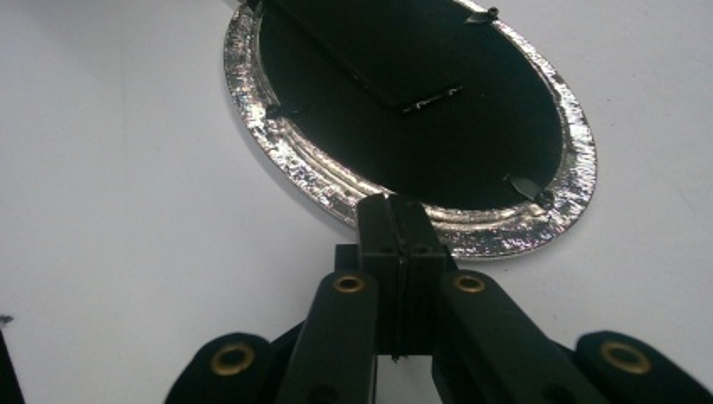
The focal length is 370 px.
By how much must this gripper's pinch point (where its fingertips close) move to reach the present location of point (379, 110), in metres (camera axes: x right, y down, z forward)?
(-0.001, -0.039, 0.017)

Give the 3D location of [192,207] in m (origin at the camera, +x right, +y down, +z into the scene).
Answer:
(-0.054, 0.002, 0.120)

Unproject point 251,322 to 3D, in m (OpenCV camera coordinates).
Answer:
(-0.029, 0.033, 0.101)

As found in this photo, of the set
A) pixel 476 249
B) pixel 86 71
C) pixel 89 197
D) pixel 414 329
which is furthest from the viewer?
pixel 86 71

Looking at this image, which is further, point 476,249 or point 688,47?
point 688,47

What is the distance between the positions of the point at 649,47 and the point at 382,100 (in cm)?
14.2

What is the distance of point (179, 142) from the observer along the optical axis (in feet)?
0.443

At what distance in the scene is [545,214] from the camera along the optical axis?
110 mm

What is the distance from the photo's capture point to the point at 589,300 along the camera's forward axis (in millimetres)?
107

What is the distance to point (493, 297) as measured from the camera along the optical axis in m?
0.064

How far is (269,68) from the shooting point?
0.141 m

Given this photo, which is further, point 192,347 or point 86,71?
point 86,71

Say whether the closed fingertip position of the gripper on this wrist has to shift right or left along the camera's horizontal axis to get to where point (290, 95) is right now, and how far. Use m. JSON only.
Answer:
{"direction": "left", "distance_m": 0.032}

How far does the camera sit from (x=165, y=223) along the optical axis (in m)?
0.117

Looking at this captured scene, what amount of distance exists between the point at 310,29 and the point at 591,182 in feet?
0.420

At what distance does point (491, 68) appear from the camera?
15.5 cm

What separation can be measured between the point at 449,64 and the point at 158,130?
0.120 metres

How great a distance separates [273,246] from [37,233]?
0.074 m

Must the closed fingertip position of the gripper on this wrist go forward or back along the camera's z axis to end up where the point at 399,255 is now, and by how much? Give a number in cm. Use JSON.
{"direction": "back", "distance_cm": 3.9}

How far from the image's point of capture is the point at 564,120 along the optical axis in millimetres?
132

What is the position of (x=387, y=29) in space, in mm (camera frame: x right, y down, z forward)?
(15, -79, 167)

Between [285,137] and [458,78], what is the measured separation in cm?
7.7

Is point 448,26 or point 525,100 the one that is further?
point 448,26

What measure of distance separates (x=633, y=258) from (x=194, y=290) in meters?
0.135

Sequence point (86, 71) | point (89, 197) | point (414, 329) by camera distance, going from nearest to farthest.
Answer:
point (414, 329) < point (89, 197) < point (86, 71)

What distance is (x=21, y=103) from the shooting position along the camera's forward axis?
14.3 cm

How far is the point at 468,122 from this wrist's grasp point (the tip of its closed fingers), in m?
0.049
